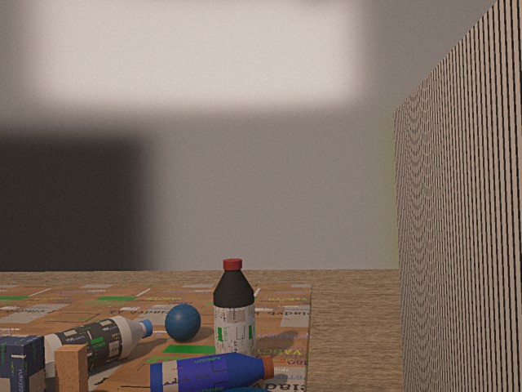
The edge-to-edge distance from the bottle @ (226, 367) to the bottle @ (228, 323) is 23 mm.
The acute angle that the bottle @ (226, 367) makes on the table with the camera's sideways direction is 15 degrees.
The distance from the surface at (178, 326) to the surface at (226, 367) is 213 mm.
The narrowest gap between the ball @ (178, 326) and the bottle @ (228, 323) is 91 mm.
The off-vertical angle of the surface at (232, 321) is 0 degrees.
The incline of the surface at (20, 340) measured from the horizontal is 0 degrees.
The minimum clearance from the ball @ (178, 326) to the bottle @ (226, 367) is 159 mm.
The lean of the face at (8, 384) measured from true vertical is 0 degrees.
